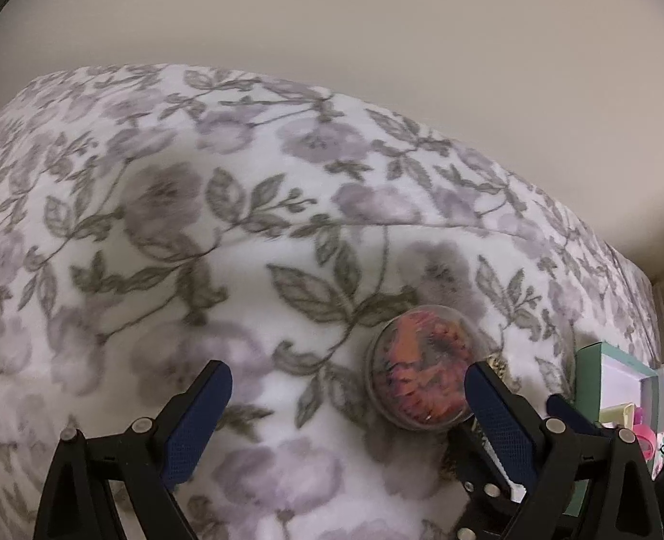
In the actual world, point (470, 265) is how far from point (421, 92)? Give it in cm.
20 centimetres
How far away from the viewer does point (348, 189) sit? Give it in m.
0.22 metres
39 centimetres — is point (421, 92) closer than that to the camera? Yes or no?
Yes
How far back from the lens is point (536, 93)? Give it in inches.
9 inches
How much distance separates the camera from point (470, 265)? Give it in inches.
8 inches
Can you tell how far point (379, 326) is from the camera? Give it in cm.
17 centimetres
